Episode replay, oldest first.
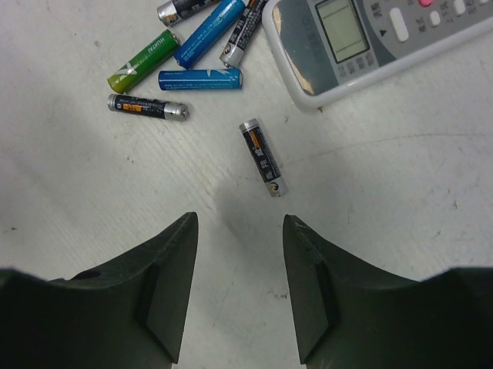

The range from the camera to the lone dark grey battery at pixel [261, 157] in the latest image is 6.2 inches.
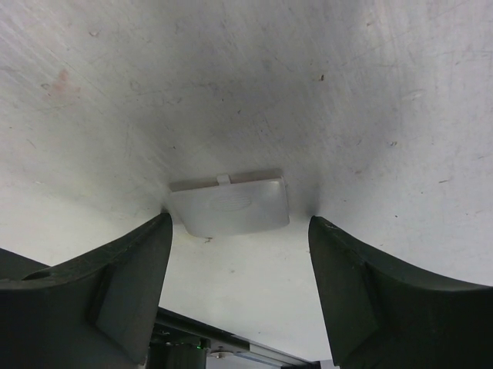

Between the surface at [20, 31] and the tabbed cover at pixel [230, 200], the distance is 3.6 inches.
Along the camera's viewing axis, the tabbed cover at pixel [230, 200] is 5.3 inches out.
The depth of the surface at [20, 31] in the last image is 3.1 inches.
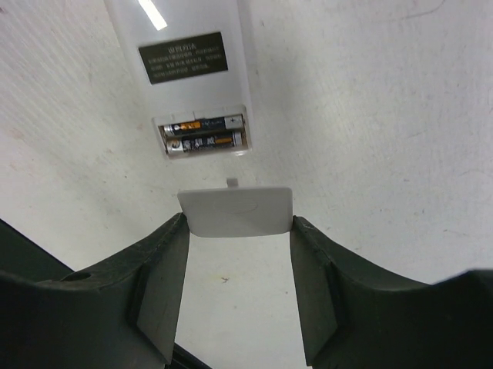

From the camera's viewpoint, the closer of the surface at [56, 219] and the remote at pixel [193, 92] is the remote at pixel [193, 92].
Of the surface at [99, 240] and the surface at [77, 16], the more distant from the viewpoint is the surface at [99, 240].
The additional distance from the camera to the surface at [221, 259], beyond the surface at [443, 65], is 3.7 inches.
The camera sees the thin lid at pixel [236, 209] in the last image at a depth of 5.5 inches.
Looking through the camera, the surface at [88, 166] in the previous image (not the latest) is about 4.7 inches away.
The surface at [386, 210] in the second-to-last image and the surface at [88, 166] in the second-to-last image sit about 5.3 inches from each other.
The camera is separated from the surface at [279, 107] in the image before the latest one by 3.9 inches.
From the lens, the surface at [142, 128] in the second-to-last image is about 4.1 inches away.
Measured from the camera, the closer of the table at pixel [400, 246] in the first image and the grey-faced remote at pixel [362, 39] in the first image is the grey-faced remote.
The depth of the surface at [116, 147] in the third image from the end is 7.0 inches.
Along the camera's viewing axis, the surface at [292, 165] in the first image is 6.5 inches out.
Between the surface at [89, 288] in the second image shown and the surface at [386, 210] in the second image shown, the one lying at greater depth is the surface at [386, 210] in the second image shown.
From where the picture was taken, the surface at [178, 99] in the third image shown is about 5.8 inches away.
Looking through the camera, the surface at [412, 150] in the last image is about 7.5 inches away.
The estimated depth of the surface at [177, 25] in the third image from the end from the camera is 6.2 inches.
